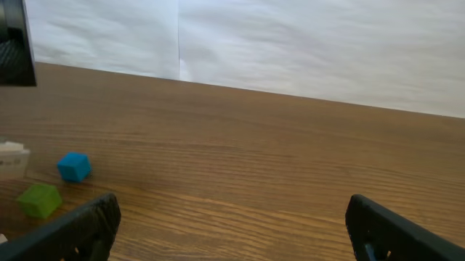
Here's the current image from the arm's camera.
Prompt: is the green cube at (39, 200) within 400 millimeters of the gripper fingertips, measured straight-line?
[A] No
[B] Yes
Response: B

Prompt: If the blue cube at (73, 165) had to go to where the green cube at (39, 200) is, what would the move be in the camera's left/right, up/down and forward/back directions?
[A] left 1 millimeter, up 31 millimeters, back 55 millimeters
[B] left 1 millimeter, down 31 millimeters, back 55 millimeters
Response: B

